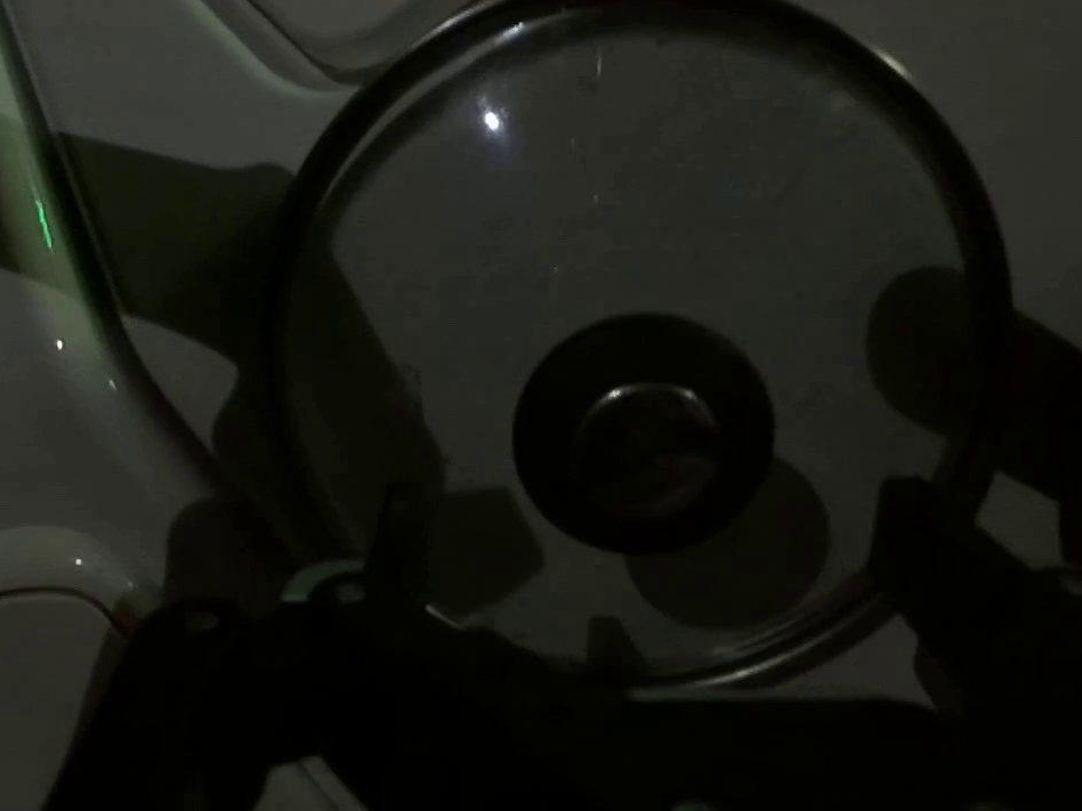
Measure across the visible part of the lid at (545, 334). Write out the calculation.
Actual size ≈ 15.5 cm
Edges: (281, 334), (869, 334)
Apparent size = 869 - 281 = 588 px
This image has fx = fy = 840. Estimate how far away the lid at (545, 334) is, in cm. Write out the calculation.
Depth = focal length · actual size / apparent size = 840 · 15.5 / 588 = 22.1 cm
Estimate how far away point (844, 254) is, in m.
0.208
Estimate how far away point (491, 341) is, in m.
0.224
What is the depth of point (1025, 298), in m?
0.207
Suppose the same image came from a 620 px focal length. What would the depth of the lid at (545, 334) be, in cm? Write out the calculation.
Depth = focal length · actual size / apparent size = 620 · 15.5 / 588 = 16.3 cm
